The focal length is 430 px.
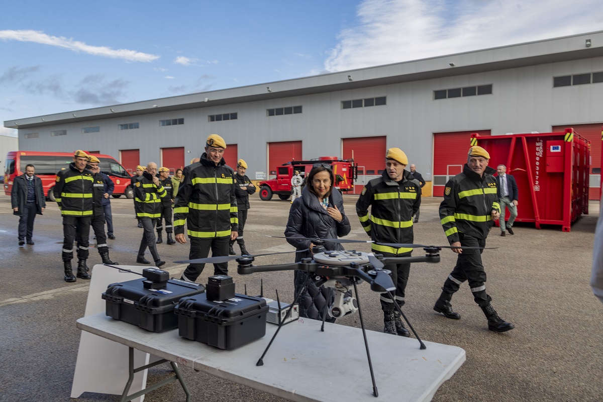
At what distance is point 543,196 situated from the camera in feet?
40.7

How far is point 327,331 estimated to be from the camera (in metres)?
2.67

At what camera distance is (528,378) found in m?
3.50

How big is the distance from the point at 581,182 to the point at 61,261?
15.6 meters

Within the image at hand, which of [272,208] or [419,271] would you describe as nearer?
[419,271]

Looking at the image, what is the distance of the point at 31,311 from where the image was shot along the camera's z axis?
522cm

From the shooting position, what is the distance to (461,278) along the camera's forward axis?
16.1 feet

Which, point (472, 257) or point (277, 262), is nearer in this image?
point (472, 257)

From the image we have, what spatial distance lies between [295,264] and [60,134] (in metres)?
56.6

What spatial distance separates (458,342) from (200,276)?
171 inches

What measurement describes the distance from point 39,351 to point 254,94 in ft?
104

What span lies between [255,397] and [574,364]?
277cm

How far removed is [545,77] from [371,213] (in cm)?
2519

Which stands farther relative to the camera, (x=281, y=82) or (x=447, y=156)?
(x=281, y=82)

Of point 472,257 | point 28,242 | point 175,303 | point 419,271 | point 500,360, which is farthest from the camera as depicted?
point 28,242

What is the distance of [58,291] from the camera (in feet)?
20.1

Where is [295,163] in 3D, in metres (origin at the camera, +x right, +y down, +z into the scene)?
(-0.33, -2.15, 24.30)

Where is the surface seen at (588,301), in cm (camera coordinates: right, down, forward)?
(376, 131, 563)

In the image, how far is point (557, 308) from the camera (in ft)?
17.5

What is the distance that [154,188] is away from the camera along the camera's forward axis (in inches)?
348

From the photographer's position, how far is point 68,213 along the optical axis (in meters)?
6.98

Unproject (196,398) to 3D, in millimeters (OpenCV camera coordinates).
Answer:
(-787, 1485, 3227)

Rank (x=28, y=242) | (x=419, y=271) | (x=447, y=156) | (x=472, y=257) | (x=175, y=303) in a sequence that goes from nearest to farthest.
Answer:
(x=175, y=303), (x=472, y=257), (x=419, y=271), (x=28, y=242), (x=447, y=156)
